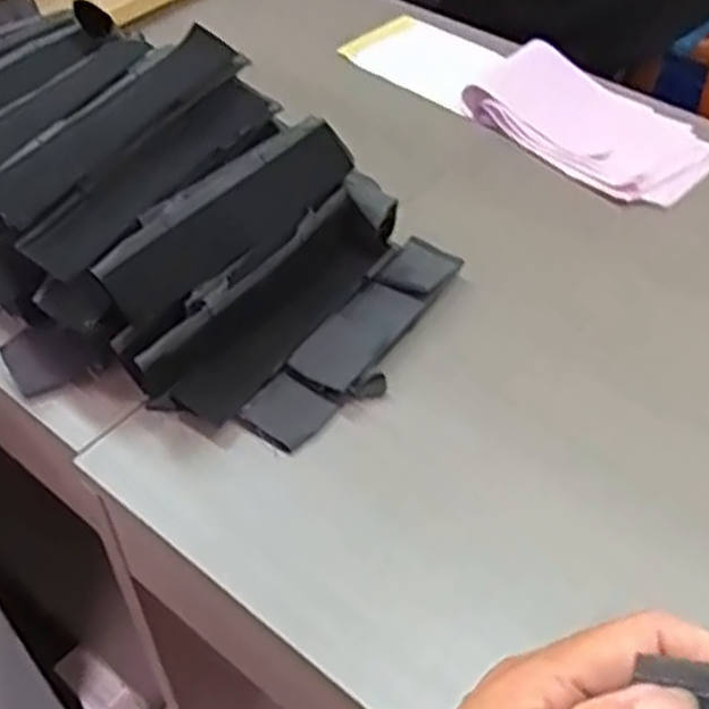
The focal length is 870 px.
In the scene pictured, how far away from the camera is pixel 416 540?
2.006 ft

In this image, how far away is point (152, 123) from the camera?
551mm

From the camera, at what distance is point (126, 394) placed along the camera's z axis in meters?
0.55

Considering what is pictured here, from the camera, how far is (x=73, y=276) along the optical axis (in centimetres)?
51.7

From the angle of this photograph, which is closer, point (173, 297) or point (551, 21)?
point (173, 297)

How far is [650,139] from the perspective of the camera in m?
0.74

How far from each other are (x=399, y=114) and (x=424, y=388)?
301mm

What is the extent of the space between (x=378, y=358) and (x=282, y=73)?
1.297 ft

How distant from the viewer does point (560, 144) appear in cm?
73.6

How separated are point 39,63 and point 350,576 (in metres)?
0.44

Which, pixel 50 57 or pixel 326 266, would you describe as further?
pixel 50 57

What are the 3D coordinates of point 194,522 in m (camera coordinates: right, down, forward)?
(-0.102, 0.107, 0.556)

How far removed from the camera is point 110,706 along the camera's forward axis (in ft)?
3.16

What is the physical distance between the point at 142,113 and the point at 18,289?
13.6 cm

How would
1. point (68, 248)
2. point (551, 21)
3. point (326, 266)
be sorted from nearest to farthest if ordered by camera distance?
point (68, 248)
point (326, 266)
point (551, 21)

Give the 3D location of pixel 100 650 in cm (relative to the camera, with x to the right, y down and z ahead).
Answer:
(-29.1, 33.9, 99.6)

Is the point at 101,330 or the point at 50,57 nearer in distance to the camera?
the point at 101,330

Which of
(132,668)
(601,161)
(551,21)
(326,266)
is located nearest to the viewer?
(326,266)

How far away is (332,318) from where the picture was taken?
1.869 ft

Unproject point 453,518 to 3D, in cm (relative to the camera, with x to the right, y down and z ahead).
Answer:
(7.1, 11.6, 61.6)

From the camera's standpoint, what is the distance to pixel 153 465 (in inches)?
21.34

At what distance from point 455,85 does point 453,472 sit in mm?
358

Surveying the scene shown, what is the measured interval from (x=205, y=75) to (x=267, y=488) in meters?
0.28
